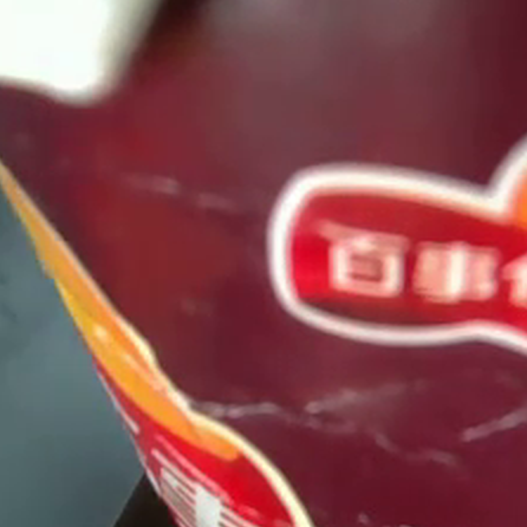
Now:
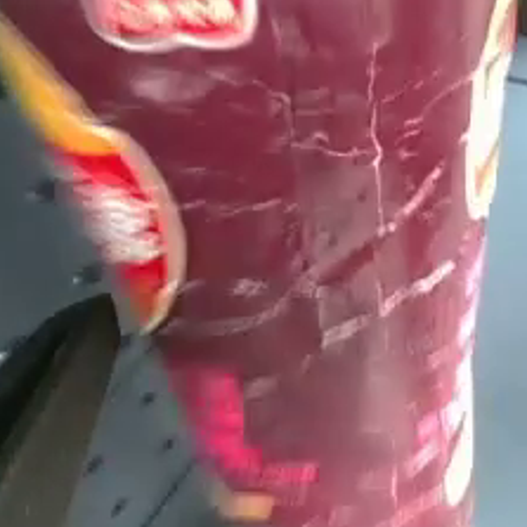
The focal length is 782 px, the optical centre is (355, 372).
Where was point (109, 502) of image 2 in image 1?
[6, 306]
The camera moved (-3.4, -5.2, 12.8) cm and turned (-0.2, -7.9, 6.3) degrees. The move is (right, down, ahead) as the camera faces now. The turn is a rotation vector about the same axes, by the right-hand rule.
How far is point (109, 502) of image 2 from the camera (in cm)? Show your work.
Match in image 1: (6, 306)
Lens distortion: small
Without the rotation = (6, 306) rotated by (0.2, 7.9, -6.3) degrees = (123, 338)
Parallax in y = 338 - 502 = -164 px
Pixels from centre = 338 - 372 = -34 px
Depth = (focal length * move down - pixels from centre * move ahead) / parallax = (782 * (-5.2) - (-34) * 12.8) / (-164) = (-4066.4 - (-435.2)) / (-164) = -3631.2 / (-164) = 22.1 cm
